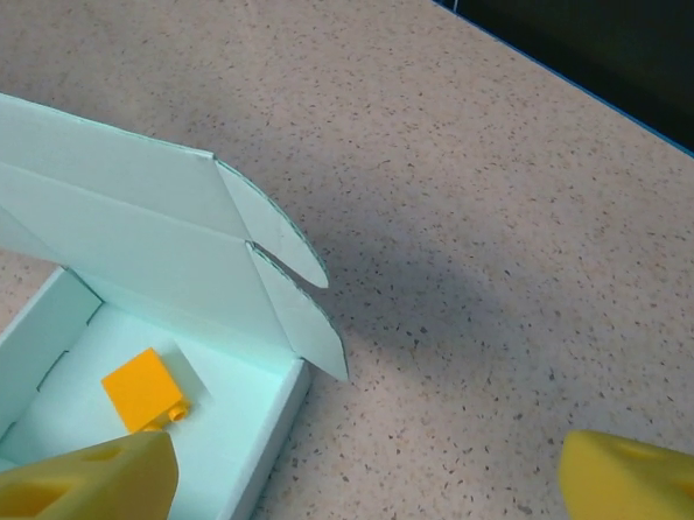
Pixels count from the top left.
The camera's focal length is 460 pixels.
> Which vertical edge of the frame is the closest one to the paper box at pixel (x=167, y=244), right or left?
left
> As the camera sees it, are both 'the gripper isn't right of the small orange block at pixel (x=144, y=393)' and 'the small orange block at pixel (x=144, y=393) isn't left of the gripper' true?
no
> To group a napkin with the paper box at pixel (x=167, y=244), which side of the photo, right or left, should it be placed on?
left
